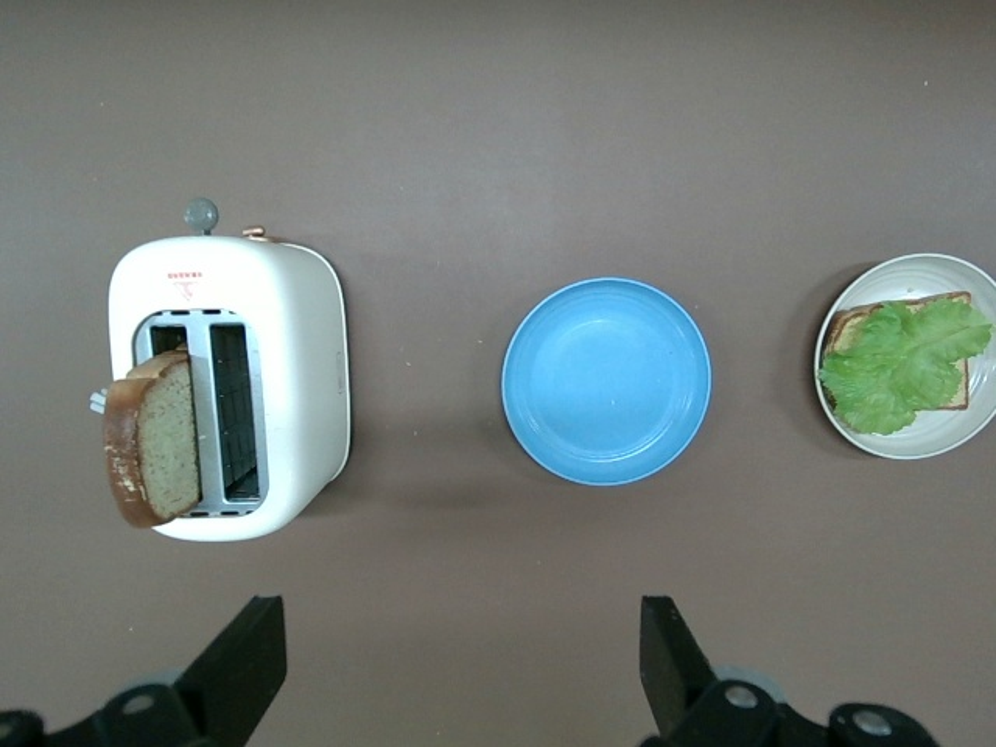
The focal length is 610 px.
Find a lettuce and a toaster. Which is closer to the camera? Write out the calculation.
Lettuce: pixel (897, 372), depth ≈ 55.9 cm
Toaster: pixel (254, 307), depth ≈ 41.6 cm
Depths: 41.6 < 55.9
Closer to the camera: toaster
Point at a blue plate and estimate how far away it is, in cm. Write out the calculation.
Pixel: (607, 374)
Edge pixels: (503, 381), (710, 381)
Apparent size = 710 - 503 = 207 px
Actual size ≈ 19.7 cm
Distance from the camera = focal length × actual size / apparent size = 610 × 19.7 / 207 = 58.1 cm
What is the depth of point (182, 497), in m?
0.414
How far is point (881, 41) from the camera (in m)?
0.549
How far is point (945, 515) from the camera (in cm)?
62.0
